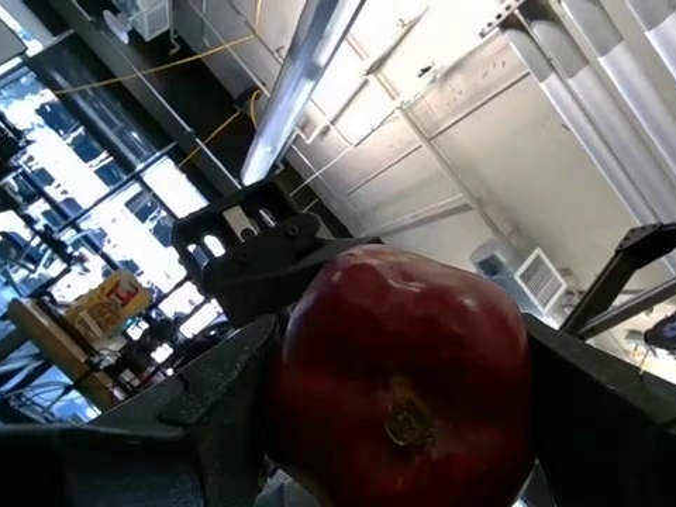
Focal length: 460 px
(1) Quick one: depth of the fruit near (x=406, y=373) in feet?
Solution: 0.3
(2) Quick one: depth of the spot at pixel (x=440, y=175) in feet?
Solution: 10.8
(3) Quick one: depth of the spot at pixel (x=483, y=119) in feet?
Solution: 8.7
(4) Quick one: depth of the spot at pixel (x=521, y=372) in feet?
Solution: 0.3
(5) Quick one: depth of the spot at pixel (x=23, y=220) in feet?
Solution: 13.3
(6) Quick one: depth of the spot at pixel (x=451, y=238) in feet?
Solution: 12.4
